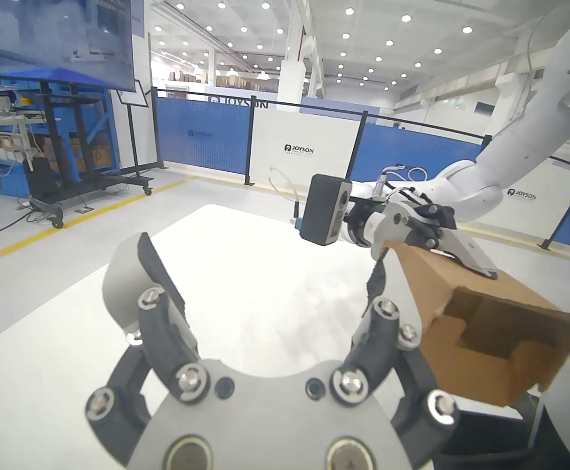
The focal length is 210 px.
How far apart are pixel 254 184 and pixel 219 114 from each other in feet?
3.516

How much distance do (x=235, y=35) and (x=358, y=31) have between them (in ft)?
8.579

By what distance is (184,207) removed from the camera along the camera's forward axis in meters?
2.247

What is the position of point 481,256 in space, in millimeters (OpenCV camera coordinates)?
(163, 14, 156)

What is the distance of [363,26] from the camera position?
408.1 centimetres

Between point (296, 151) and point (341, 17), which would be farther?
point (341, 17)

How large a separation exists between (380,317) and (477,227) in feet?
13.285

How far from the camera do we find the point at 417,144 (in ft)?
8.241

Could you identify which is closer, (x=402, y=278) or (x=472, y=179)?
(x=402, y=278)

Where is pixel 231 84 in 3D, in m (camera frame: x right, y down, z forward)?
(-0.893, -3.415, 4.593)

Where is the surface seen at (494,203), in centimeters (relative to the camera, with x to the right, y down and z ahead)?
(43.7, -7.1, 38.9)

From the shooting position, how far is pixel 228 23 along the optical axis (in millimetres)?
4129

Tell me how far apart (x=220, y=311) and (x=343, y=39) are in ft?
21.255

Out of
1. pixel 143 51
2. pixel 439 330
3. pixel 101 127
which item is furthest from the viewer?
pixel 143 51

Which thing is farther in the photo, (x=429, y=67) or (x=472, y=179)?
(x=429, y=67)

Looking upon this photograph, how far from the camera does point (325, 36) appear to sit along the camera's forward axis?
4.565m

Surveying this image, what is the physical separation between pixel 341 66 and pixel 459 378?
23.471 feet

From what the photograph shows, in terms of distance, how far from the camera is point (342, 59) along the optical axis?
5.204 meters

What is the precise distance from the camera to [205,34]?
166.34 inches

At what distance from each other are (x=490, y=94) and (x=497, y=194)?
604.3 centimetres

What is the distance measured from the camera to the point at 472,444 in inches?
18.59

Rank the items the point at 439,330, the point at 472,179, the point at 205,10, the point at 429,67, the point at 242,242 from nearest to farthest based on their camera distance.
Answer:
1. the point at 439,330
2. the point at 472,179
3. the point at 242,242
4. the point at 205,10
5. the point at 429,67

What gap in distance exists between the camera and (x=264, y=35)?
4250mm
